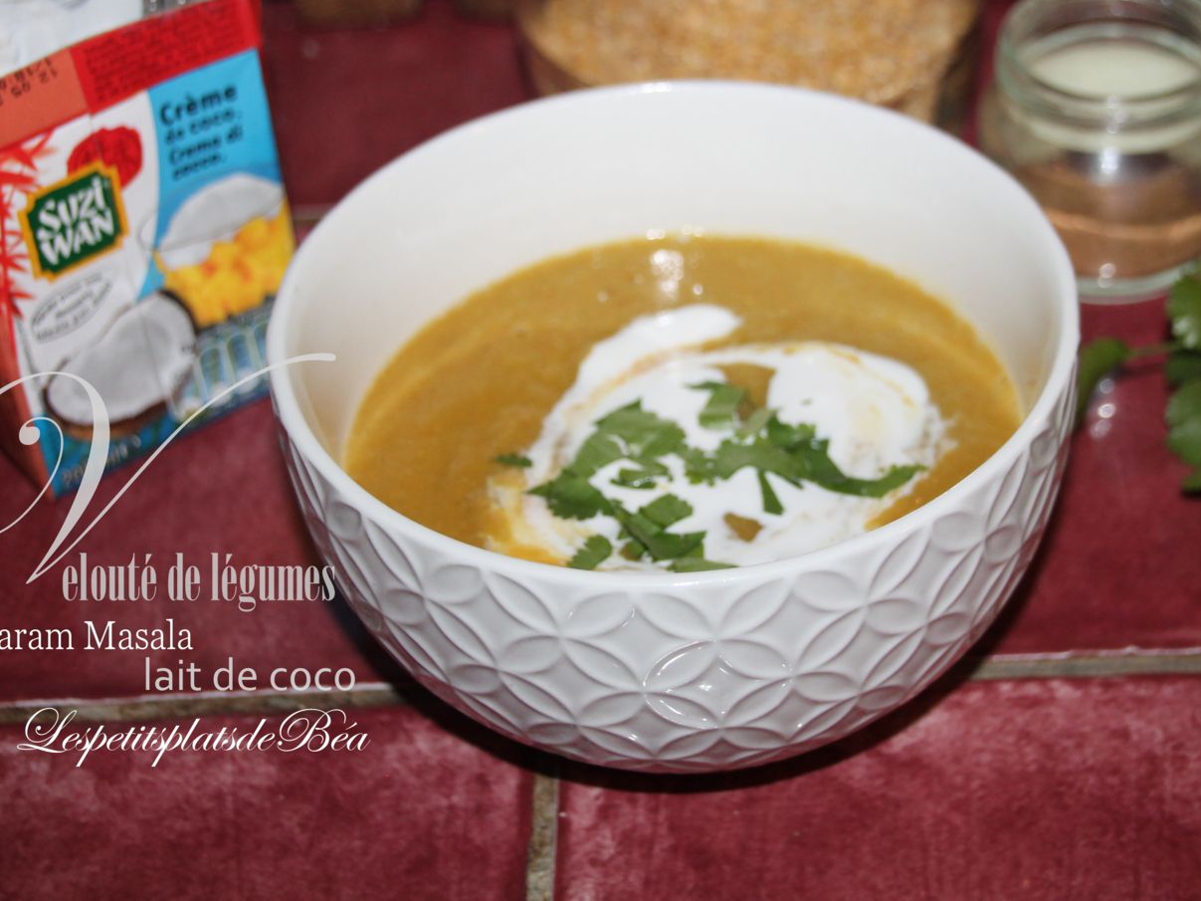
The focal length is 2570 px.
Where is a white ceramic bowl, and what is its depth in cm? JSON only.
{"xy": [676, 624], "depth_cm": 42.4}
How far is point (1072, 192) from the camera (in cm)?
61.4
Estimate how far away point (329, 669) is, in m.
0.51
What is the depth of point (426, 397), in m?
0.51
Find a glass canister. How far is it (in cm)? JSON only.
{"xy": [1118, 122], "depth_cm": 59.6}
